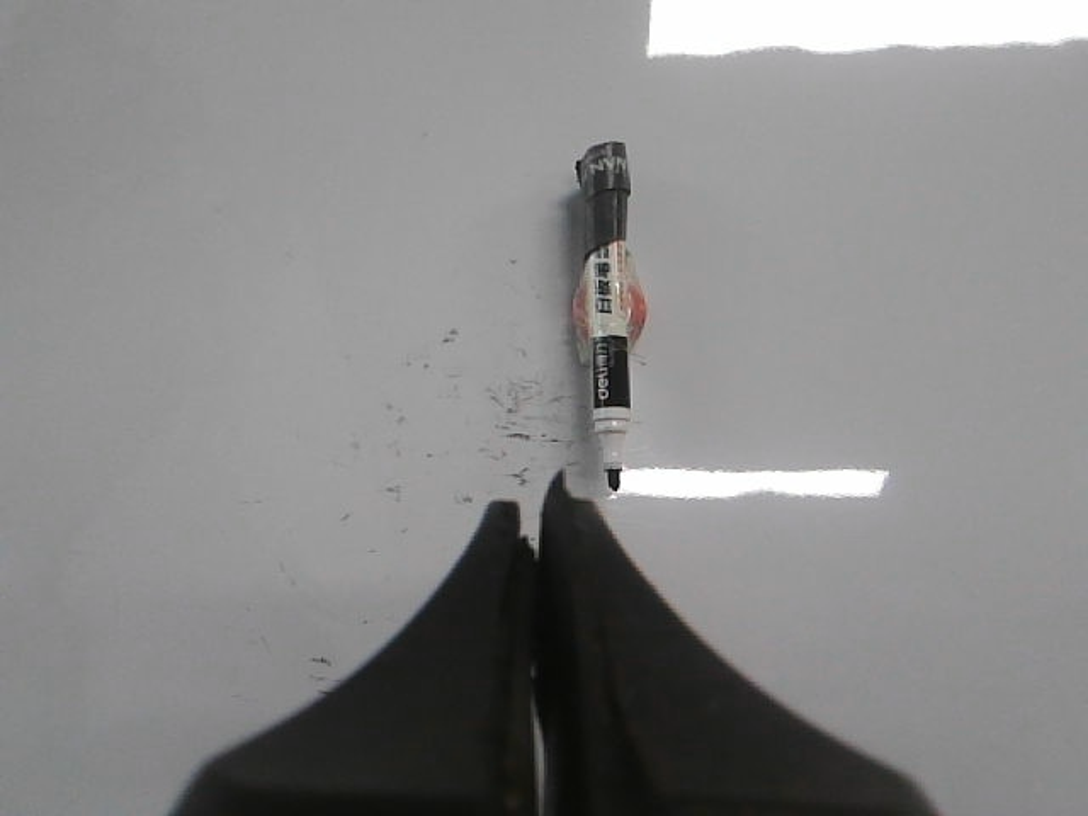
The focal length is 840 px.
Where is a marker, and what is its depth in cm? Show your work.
Position in the image: (609, 305)
Edge pixels: (609, 143), (609, 485)
Span in the image = 485 - 143 = 342 px
Physical span ≈ 13.3 cm
Depth = focal length * physical span / span in the image = 840 * 13.3 / 342 = 32.7 cm
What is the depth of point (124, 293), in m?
0.349
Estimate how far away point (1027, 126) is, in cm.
35.9
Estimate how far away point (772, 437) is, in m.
0.336
